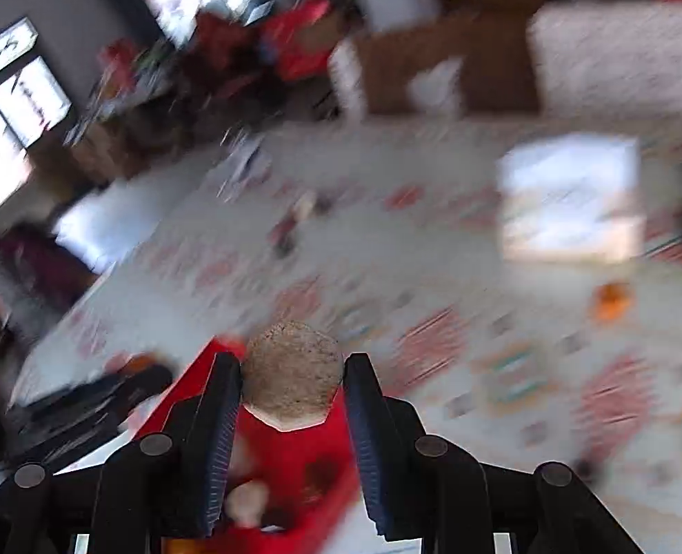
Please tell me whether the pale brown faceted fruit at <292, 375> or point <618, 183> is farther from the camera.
point <618, 183>
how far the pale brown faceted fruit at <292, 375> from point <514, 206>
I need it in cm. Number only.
35.2
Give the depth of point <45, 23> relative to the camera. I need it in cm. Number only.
362.7
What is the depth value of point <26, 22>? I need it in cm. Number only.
341.2
